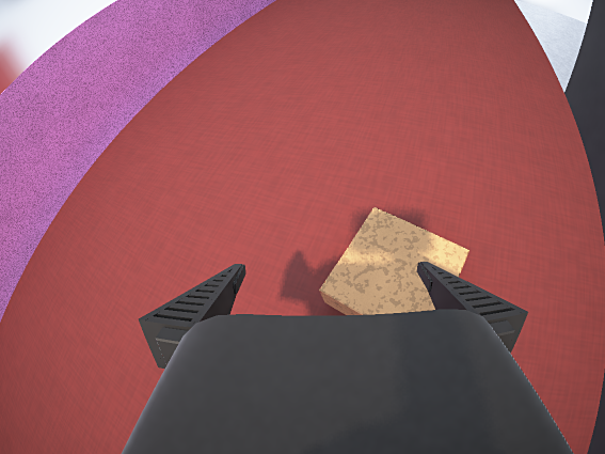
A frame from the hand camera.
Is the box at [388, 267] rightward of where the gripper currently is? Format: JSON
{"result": true}
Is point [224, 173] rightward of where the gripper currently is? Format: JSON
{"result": false}
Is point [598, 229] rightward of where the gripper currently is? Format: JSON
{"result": true}
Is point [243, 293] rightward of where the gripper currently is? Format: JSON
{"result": false}
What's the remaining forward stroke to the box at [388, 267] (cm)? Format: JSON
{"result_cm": 4.5}
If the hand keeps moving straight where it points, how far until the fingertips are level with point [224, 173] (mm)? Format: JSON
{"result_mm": 178}
